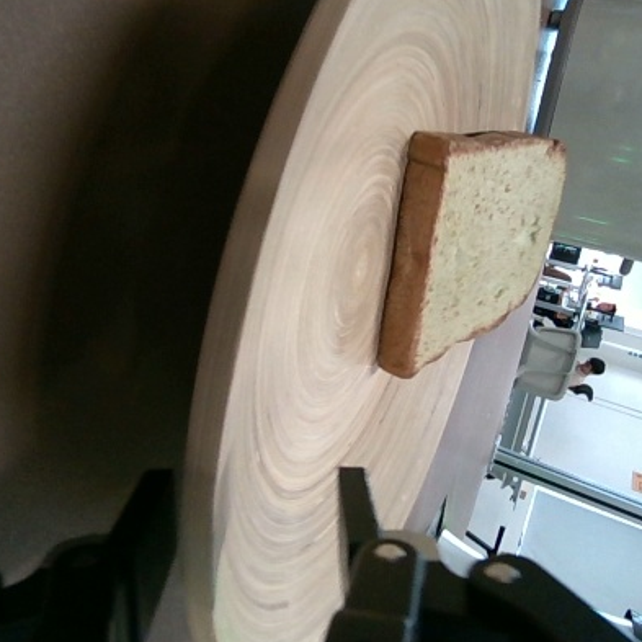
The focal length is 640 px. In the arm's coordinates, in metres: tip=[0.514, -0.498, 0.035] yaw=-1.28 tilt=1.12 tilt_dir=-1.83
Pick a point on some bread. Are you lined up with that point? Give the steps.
Bread: at (479, 191)
Spot straight below the gripper: (143, 447)
Gap right in the image ~ 0.173 m
Gap up in the image ~ 0.014 m
Image right, in the arm's axes = (cos(yaw), sin(yaw)) = (cos(-1.28), sin(-1.28)) = (0.287, -0.958)
Image up, in the arm's axes = (-sin(yaw), cos(yaw)) = (0.958, 0.287)
Move = gap right * image right + gap up * image up = 0.173 * (0.287, -0.958) + 0.014 * (0.958, 0.287) = (0.063, -0.162) m
Goal = tip + move = (0.514, -0.498) + (0.063, -0.162) = (0.577, -0.660) m
Distance to move = sqrt(0.063**2 + (-0.162)**2) = 0.174 m
Lined up (within 0.02 m)? 0.174 >= 0.02, so no
